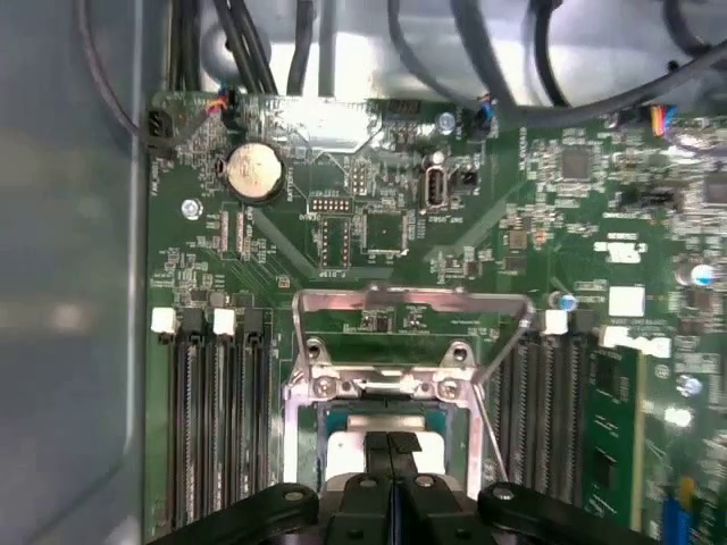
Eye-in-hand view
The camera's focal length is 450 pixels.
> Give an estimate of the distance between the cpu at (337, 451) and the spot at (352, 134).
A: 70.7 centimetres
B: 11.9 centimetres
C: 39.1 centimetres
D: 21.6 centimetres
B
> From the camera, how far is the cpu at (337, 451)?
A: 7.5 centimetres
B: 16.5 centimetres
B
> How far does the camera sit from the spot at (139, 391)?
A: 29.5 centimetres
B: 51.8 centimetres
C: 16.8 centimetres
C
